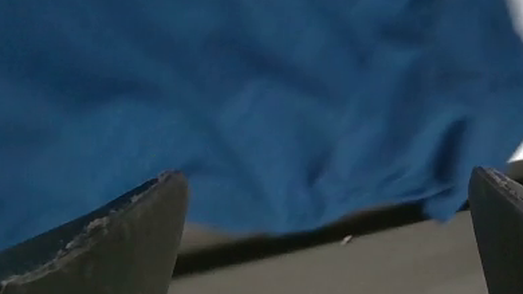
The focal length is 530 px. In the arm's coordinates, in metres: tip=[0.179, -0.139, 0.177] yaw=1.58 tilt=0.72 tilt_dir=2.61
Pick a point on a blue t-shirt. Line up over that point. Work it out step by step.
Blue t-shirt: at (232, 6)
Going straight down, the gripper lands at: (207, 75)
Offset right in the picture ~ 0.015 m
Offset up in the picture ~ 0.038 m
Picture right, in the arm's axes = (cos(yaw), sin(yaw)) = (cos(1.58), sin(1.58)) = (-0.009, 1.000)
Picture up, in the arm's axes = (-sin(yaw), cos(yaw)) = (-1.000, -0.009)
Move = offset right * picture right + offset up * picture up = 0.015 * (-0.009, 1.000) + 0.038 * (-1.000, -0.009) = (-0.038, 0.015) m
New position = tip + move = (0.179, -0.139) + (-0.038, 0.015) = (0.141, -0.124) m
Length of the move = sqrt((-0.038)**2 + 0.015**2) = 0.041 m
Lined up before moving (within 0.02 m)? 0.041 >= 0.02, so no
